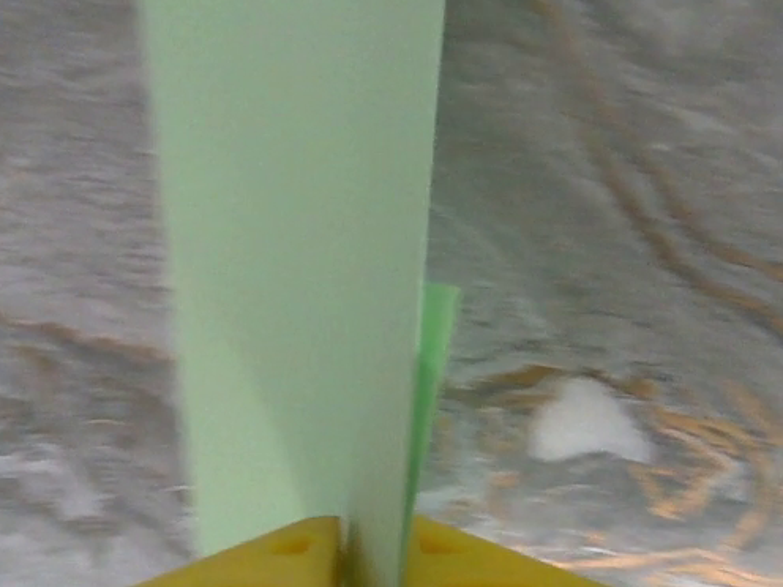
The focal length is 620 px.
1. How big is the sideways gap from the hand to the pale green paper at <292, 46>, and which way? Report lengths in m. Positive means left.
0.014
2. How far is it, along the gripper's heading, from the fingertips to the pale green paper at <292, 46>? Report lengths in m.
0.068
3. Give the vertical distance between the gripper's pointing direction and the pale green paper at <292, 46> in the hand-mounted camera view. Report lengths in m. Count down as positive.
-0.067
